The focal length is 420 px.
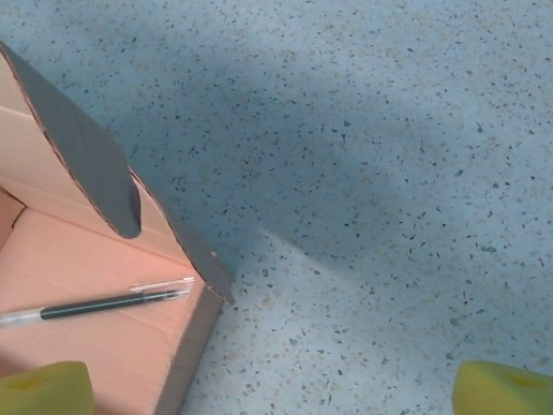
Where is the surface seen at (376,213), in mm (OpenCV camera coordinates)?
(57, 4, 239)

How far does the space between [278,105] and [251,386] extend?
17.0 centimetres

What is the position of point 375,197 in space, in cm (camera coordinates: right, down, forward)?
(5.7, -0.5, 24.3)

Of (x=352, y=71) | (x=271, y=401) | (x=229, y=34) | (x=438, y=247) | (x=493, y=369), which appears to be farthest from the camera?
(x=229, y=34)

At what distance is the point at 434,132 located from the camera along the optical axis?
0.256m

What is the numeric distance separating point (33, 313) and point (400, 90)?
0.257m

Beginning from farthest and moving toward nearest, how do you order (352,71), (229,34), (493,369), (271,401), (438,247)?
1. (229,34)
2. (352,71)
3. (438,247)
4. (271,401)
5. (493,369)

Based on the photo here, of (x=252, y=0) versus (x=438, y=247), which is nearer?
(x=438, y=247)

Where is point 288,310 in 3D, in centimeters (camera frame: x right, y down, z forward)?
(0.6, 5.5, 22.3)

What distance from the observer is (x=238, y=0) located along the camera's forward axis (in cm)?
31.3

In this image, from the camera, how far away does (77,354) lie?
0.730ft

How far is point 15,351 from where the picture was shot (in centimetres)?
22.6

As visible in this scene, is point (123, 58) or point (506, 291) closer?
point (506, 291)

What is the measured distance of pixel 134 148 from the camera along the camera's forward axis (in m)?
0.271

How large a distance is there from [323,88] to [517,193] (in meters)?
0.131

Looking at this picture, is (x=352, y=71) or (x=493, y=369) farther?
(x=352, y=71)

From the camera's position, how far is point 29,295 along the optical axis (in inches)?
9.38

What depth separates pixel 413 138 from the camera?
0.838 feet

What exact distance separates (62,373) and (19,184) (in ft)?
0.565

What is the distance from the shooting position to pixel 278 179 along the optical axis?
254mm

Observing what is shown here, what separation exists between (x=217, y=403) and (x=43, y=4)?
330 mm

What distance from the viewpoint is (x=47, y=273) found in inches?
9.55
